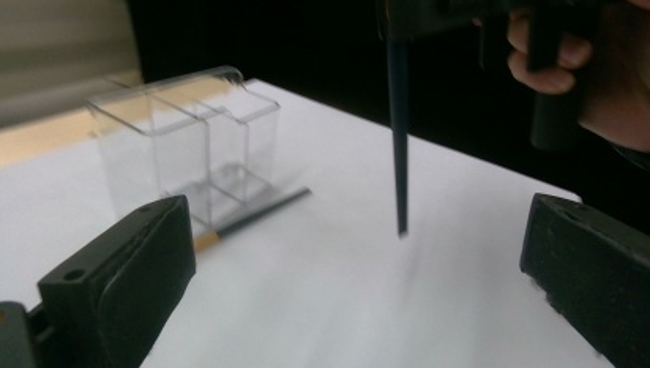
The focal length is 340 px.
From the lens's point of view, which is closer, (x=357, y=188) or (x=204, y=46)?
(x=357, y=188)

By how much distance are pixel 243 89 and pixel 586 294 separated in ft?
0.95

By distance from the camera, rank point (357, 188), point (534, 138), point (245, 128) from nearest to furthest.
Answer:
1. point (534, 138)
2. point (245, 128)
3. point (357, 188)

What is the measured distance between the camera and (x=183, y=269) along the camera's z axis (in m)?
0.08

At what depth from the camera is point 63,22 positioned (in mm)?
1268

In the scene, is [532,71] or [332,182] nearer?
[532,71]

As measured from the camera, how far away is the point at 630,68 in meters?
0.18

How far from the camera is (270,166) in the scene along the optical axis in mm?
321

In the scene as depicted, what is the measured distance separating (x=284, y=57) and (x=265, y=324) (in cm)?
99.1

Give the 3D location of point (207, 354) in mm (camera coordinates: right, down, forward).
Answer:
(-68, 99, 196)

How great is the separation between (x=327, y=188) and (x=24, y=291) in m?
0.24

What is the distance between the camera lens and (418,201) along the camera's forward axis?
358 millimetres

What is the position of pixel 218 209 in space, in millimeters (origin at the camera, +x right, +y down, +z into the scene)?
(-86, 20, 275)

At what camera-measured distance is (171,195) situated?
0.726 ft

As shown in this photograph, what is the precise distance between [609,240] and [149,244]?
90 millimetres

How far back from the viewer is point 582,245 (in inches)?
2.81

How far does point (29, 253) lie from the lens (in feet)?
0.75

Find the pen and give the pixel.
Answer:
(398, 144)
